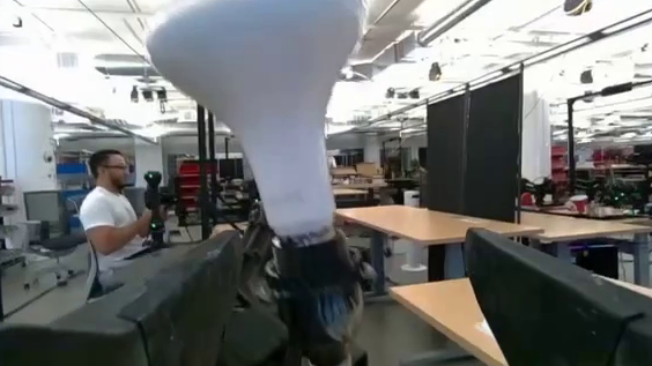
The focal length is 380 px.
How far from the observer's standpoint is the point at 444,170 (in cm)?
270.0

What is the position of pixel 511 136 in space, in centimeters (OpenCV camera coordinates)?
(104.7, -26.1, 213.8)

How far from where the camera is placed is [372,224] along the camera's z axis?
2.41m

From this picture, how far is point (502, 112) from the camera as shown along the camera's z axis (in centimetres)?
218.7

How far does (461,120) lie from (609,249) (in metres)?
1.15

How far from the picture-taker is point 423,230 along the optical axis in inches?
82.73

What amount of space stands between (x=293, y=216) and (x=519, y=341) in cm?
11.1

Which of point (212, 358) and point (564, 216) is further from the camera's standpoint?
point (564, 216)

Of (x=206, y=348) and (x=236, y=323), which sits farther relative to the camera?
(x=236, y=323)

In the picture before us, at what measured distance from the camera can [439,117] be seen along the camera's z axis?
2.73m

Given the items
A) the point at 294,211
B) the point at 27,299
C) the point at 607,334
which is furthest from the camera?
the point at 27,299

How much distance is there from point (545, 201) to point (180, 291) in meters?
3.62

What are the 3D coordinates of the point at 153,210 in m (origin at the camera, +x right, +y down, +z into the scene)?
(-0.930, 0.149, 1.976)

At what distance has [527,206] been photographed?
3.12 meters

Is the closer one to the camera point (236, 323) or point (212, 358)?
point (212, 358)

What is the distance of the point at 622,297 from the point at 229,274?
83 millimetres

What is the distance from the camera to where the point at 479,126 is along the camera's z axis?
2364 millimetres

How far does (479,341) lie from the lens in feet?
2.75

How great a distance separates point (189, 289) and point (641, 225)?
108.78 inches

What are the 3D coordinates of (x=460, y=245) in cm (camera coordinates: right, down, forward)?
(74.9, 34.8, 209.9)

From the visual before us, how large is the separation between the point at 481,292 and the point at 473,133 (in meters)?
2.50

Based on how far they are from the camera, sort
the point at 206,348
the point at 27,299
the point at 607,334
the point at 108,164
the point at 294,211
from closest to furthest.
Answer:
the point at 607,334
the point at 206,348
the point at 294,211
the point at 108,164
the point at 27,299

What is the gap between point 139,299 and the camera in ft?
0.21
